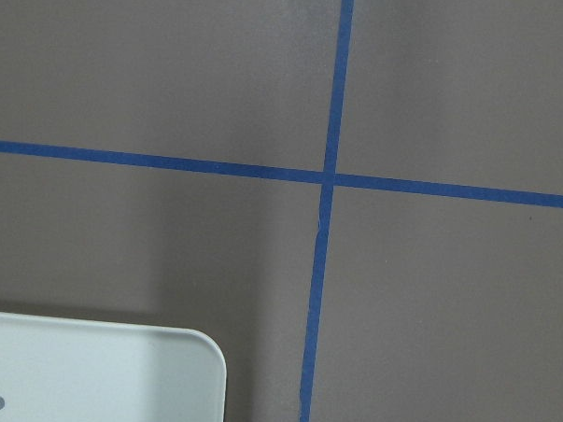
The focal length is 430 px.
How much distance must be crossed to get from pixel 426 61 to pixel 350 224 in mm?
147

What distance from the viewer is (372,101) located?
35.3cm

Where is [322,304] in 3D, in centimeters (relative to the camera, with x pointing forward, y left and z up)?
(35.6, -3.4, -7.7)

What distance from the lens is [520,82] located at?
0.348 metres

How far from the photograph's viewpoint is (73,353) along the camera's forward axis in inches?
14.28

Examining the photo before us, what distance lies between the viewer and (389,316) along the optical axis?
1.161ft

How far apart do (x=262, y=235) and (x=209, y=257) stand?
4.8cm

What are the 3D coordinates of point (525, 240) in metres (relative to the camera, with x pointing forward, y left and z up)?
(0.349, -0.197, -0.024)

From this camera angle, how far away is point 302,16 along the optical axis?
35.6cm

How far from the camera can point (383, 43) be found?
0.353m

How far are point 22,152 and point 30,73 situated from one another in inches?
2.70

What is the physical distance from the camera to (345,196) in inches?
13.98

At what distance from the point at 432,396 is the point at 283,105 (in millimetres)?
268

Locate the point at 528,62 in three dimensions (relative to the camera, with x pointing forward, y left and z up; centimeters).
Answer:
(34.7, -20.1, 12.1)

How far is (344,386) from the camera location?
35.6 cm

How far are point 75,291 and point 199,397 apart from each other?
0.137m

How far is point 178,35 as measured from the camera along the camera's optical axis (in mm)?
361

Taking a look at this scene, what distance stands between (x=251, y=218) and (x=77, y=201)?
15.0 cm
